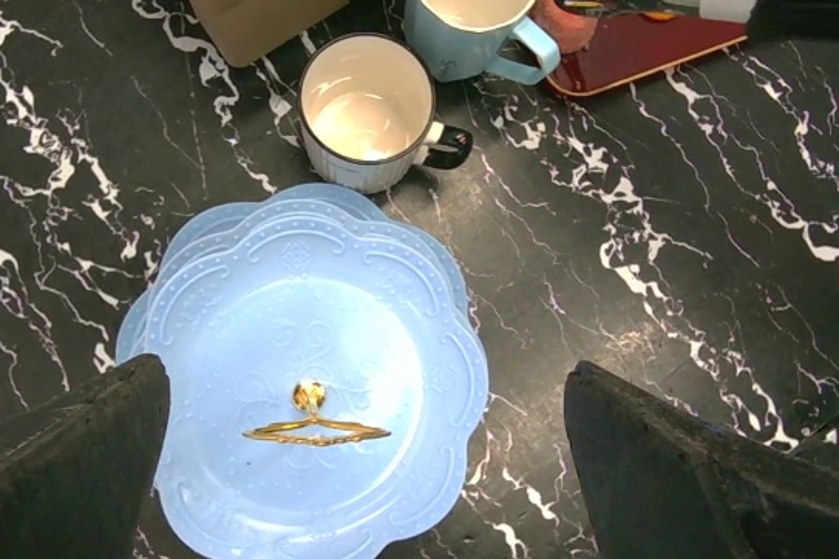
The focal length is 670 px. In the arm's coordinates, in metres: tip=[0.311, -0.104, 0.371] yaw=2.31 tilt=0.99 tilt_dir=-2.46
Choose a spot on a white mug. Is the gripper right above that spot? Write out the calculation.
White mug: at (370, 130)
Going straight down, the gripper lands at: (341, 364)
Gap right in the image: about 0.022 m
Gap up in the image: about 0.148 m
Image right, in the arm's axes = (cos(yaw), sin(yaw)) = (cos(2.31), sin(2.31)) = (-0.674, 0.739)
Image up, in the arm's axes = (-sin(yaw), cos(yaw)) = (-0.739, -0.674)
Move = gap right * image right + gap up * image up = 0.022 * (-0.674, 0.739) + 0.148 * (-0.739, -0.674) = (-0.124, -0.083) m
New position = tip + move = (0.311, -0.104) + (-0.124, -0.083) = (0.187, -0.187) m
Distance to move = sqrt((-0.124)^2 + (-0.083)^2) = 0.149 m
Lined up (within 0.02 m)? 0.149 >= 0.02, so no
